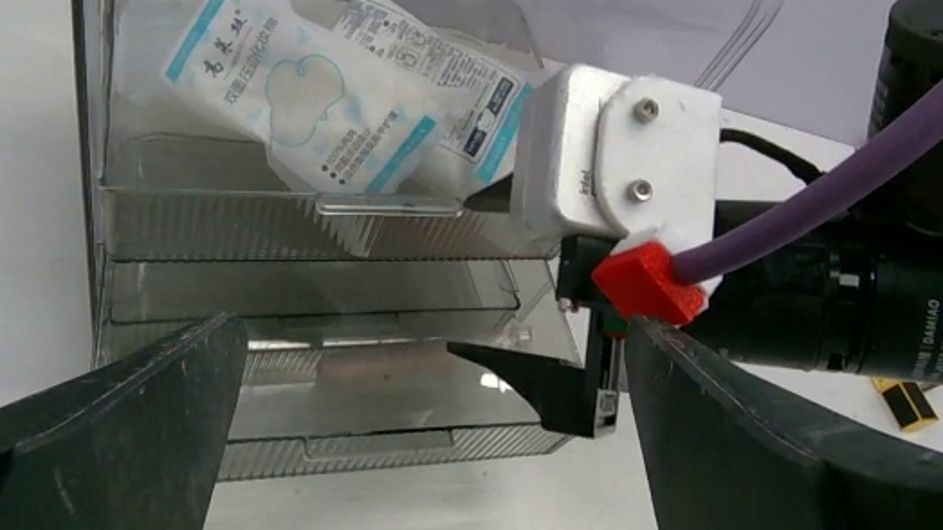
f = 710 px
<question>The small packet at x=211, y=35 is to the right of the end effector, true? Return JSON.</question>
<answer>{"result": false}</answer>
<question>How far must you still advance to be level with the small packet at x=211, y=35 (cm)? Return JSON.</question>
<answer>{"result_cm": 22.0}</answer>
